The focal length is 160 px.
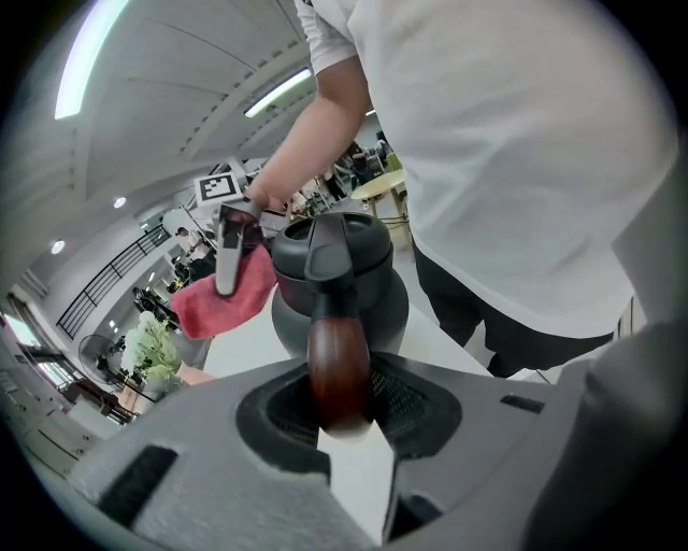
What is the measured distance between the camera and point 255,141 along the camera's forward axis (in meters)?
3.269

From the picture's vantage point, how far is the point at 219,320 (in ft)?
0.511

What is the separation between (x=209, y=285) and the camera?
165 mm

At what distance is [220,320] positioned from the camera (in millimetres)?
157

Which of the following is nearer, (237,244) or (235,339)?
(237,244)

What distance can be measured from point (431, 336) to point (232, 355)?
567 mm

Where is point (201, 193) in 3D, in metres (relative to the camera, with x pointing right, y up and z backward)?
(-0.201, 0.114, -0.171)

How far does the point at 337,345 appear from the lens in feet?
0.233

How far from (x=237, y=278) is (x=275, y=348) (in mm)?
268

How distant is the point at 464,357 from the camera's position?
0.181m

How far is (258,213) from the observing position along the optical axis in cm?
21.7

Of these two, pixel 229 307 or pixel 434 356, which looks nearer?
pixel 229 307

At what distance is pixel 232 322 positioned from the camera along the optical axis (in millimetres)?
165

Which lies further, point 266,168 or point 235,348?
point 235,348

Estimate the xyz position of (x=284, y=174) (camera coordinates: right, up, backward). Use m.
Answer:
(-0.104, 0.173, -0.248)

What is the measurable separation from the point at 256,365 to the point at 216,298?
0.296m

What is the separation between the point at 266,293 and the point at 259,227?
10.5 cm
